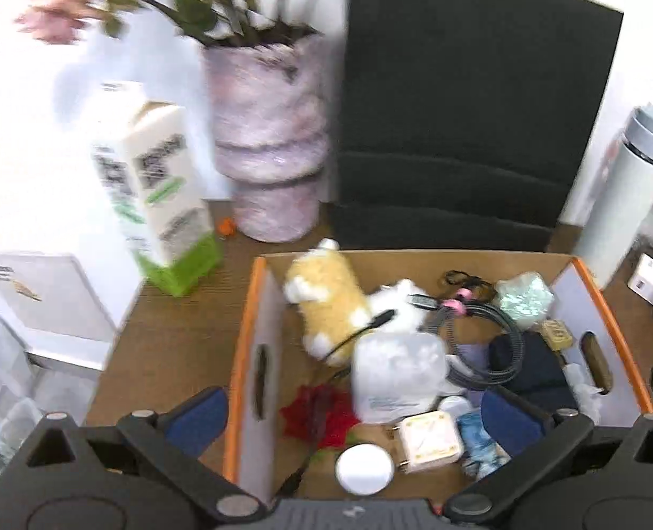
| pixel (x=231, y=144) to pixel (x=284, y=435) depth separation | 7cm |
| pixel (x=437, y=218) to pixel (x=533, y=283) depth separation | 8cm |
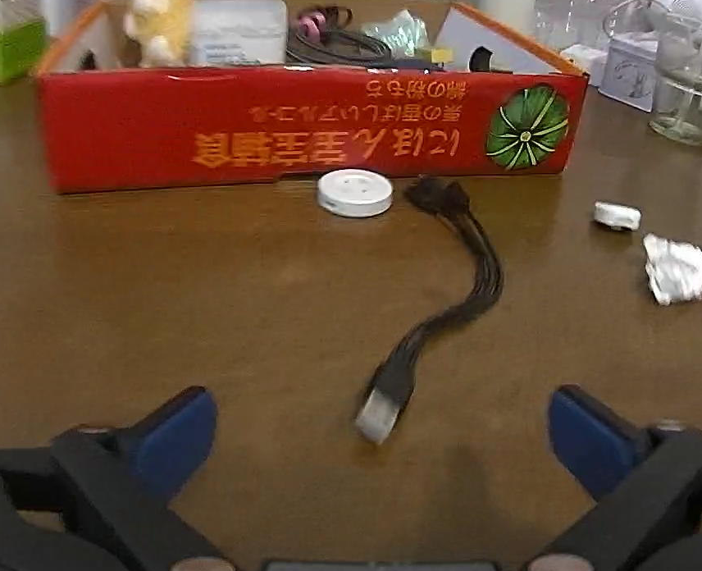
| pixel (x=249, y=414) to pixel (x=40, y=489) depth separation | 12cm |
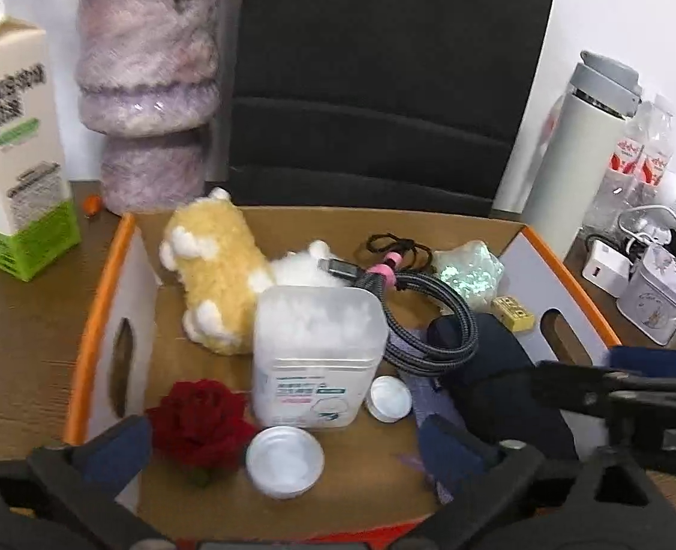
| pixel (x=98, y=205) to pixel (x=495, y=373) depth separation | 13cm |
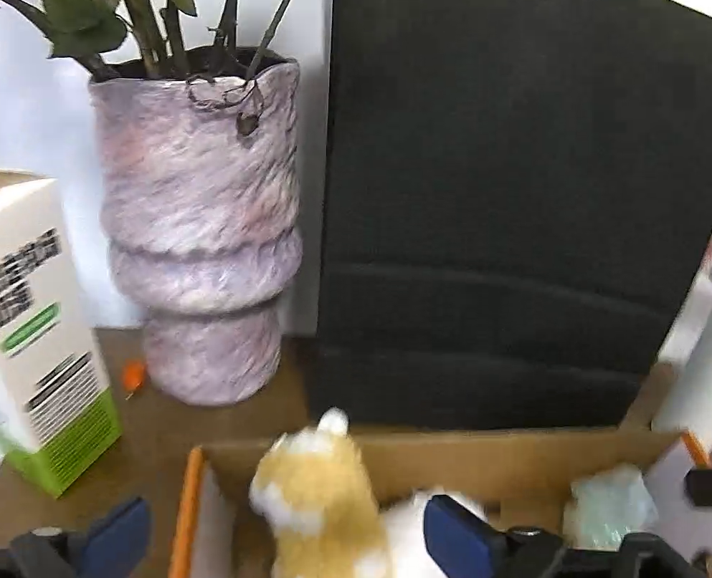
| pixel (x=632, y=387) to pixel (x=533, y=179) depth separation | 7cm |
